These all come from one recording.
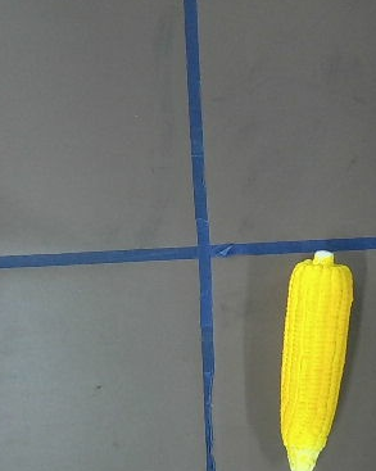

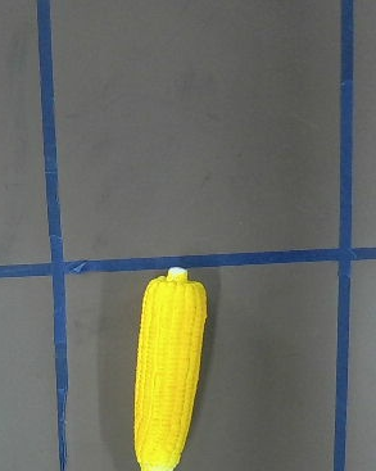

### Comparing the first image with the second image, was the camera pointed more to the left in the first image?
yes

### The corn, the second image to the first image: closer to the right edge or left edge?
right edge

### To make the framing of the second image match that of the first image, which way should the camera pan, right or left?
left

